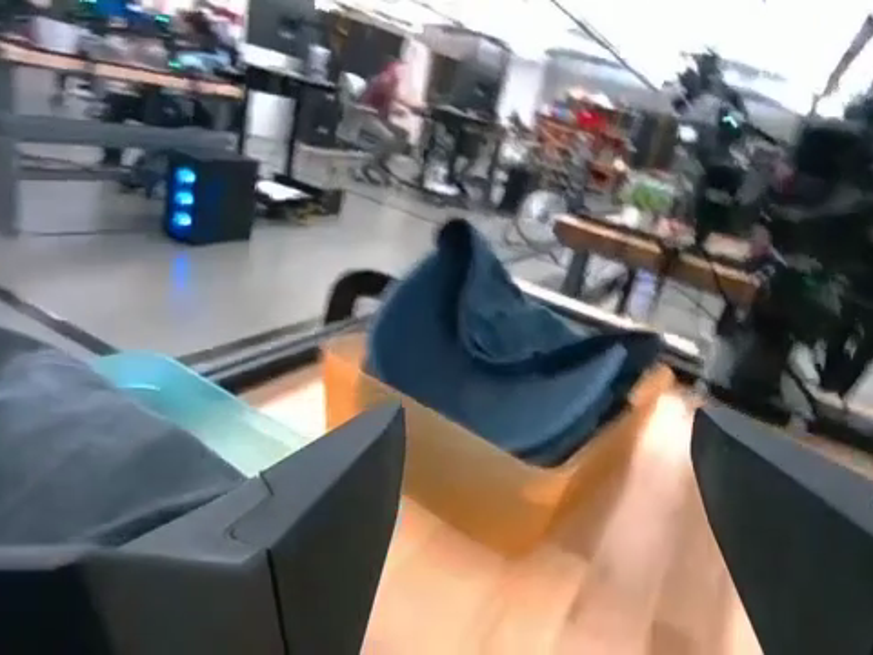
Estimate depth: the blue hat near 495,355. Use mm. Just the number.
463

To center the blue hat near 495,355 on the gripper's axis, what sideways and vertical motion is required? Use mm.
left 21, then down 119

